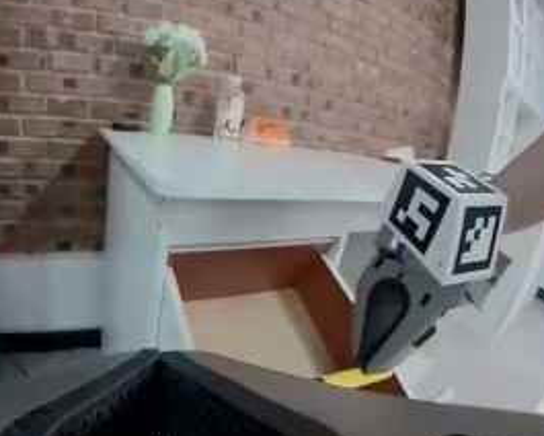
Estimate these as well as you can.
### The spot at (321, 144) from the spot at (210, 81), distance? In centimeters, please.
52.5

### How far would I have to move to get from the spot at (286, 114) to the spot at (5, 286) in a straight line? In centimeters, please.
108.3

### How distant is the spot at (189, 221) from the spot at (165, 225)? In centimeters, please.
3.0

### The spot at (415, 19) vs the spot at (189, 221), which is nearer the lens?
spot at (189, 221)

### Is the spot at (286, 114) more than 60 cm from where the picture was taken? Answer yes or no.
Yes.

### Seen from the camera, which is farther off, the spot at (5, 286) or the spot at (165, 225)?
spot at (5, 286)

### How far back from the lens is the spot at (210, 81)? In centimeters, please.
88.1

